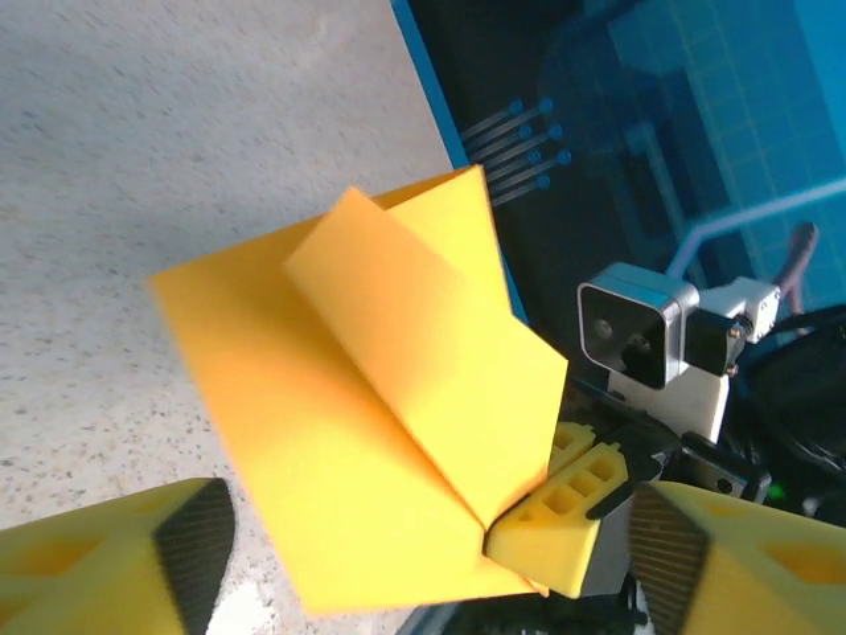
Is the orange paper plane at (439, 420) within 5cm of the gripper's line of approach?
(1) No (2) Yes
(2) Yes
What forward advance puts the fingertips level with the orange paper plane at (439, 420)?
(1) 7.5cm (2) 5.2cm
(2) 5.2cm
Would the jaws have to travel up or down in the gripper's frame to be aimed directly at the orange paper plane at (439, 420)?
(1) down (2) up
(1) down
